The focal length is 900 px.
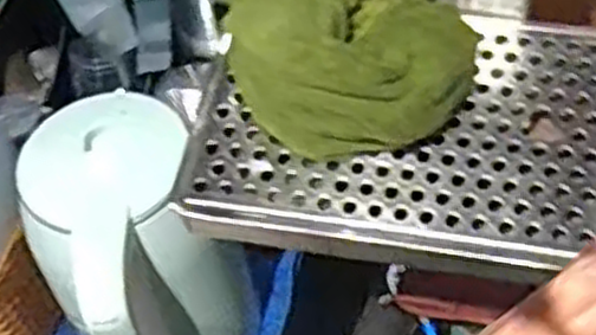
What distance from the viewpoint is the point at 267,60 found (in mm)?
471

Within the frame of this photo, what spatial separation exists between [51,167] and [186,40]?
237 millimetres

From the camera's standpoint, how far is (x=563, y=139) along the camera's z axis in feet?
1.606

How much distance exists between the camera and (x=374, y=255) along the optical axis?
0.479 metres

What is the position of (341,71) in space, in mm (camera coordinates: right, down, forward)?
(22, -49, 458)

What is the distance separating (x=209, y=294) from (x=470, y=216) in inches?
12.57

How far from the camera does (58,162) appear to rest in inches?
26.89

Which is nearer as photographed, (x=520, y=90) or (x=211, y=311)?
(x=520, y=90)

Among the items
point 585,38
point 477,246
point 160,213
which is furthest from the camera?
point 160,213

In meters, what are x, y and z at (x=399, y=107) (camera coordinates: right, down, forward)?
(0.052, -0.031, 0.458)

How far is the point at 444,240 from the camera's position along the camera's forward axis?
0.464 metres

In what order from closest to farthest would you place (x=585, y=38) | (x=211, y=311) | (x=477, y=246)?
1. (x=477, y=246)
2. (x=585, y=38)
3. (x=211, y=311)

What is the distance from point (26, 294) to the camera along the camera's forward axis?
0.785m

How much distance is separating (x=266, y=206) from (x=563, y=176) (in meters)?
0.161

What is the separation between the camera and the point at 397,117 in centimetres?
46.0

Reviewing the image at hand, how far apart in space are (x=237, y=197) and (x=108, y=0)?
42.5 centimetres

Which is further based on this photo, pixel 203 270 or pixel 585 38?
pixel 203 270

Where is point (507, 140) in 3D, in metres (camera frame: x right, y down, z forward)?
(0.115, -0.015, 0.488)

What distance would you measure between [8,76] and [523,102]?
0.685 meters

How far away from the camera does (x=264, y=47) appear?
476 mm

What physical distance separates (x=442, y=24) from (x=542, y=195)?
0.107 m

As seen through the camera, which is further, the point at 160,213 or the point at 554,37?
the point at 160,213

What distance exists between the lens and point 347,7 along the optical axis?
49.8cm
